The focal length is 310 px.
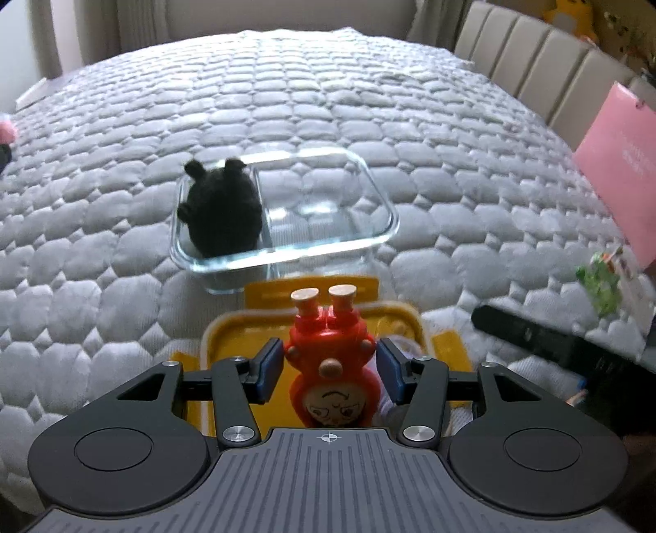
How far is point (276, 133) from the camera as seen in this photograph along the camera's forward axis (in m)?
0.420

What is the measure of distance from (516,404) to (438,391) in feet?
0.077

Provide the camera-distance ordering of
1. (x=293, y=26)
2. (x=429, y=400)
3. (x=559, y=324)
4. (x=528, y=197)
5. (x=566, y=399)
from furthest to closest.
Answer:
(x=293, y=26) → (x=528, y=197) → (x=559, y=324) → (x=566, y=399) → (x=429, y=400)

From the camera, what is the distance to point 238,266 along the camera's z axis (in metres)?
0.215

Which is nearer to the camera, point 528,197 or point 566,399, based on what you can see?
point 566,399

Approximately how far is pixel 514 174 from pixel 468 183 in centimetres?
14.0

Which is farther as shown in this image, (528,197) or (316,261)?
(528,197)

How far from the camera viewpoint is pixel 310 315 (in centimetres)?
13.1

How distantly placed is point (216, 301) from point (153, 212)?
0.497 feet

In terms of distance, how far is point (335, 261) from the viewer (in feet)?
0.962

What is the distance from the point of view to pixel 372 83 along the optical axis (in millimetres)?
589

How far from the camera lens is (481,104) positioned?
2.039ft

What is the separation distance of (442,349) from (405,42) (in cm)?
130.8

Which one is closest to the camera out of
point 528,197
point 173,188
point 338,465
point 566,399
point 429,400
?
point 338,465

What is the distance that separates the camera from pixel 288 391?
20.8 centimetres

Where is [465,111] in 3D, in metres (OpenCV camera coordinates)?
(0.310, -0.356, 0.572)

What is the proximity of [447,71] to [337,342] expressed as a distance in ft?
3.183

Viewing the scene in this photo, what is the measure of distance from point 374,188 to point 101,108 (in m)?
0.654

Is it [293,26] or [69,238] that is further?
[293,26]

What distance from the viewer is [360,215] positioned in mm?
336

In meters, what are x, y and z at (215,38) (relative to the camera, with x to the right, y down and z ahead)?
(-0.429, -0.885, 0.866)

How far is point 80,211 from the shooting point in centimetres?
30.0

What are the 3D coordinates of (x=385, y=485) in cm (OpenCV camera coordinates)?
(1.1, 4.0, 4.5)
